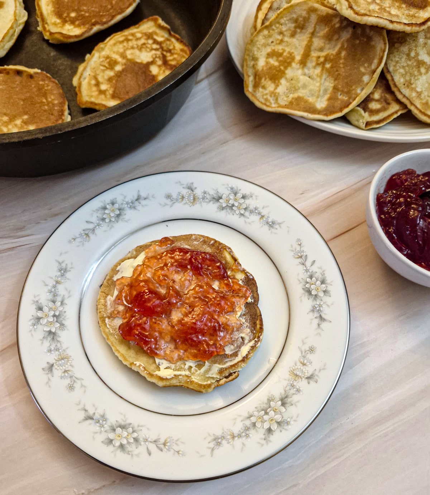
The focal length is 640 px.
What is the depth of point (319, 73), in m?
0.397
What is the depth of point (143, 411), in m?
0.317
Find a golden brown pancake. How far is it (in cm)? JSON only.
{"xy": [186, 366], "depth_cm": 32.4}
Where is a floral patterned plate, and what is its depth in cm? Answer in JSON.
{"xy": [178, 412], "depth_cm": 32.0}
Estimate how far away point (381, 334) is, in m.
0.358
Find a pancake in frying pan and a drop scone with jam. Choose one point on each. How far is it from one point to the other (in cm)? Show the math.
Pancake in frying pan: at (128, 63), depth: about 41.8 cm
Drop scone with jam: at (182, 313), depth: about 32.7 cm
Gap across the image: about 16.0 cm
Depth gap = 41.8 - 32.7 = 9.1 cm
Total distance = sqrt(gap across the image^2 + depth gap^2) = sqrt(16.0^2 + 9.1^2) = 18.4 cm
